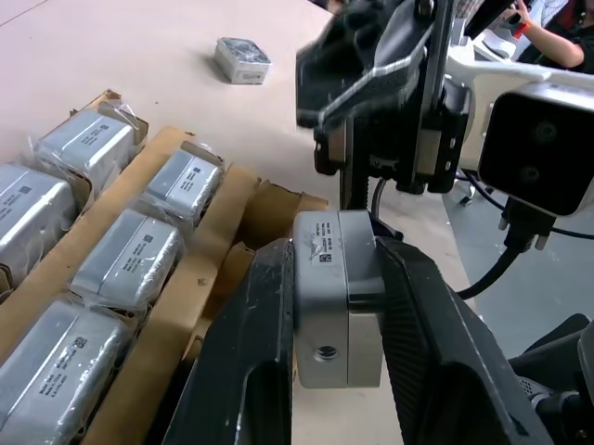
Q1. Give me the range from the camera to point column 276, row 216.
A1. 201 mm.

Q2. Depth of point column 260, row 64 minus depth of the cardboard divider tray seen at column 200, row 277?
A2. 177 mm.

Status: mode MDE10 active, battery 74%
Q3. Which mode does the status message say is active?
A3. The active mode is MDE10.

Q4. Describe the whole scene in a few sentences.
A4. A gripper with black fingers holds a silver, box-shaped device with a label and a round threaded hole. To the left, several similar silver devices in clear plastic sit between cardboard dividers, and another small one lies further back on the table. Other robotic equipment is on the right, and part of a person can be seen in the background.

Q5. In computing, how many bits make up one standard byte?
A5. A standard byte is made up of eight bits.

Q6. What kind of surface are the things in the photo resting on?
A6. They are resting on a pale, smooth tabletop.

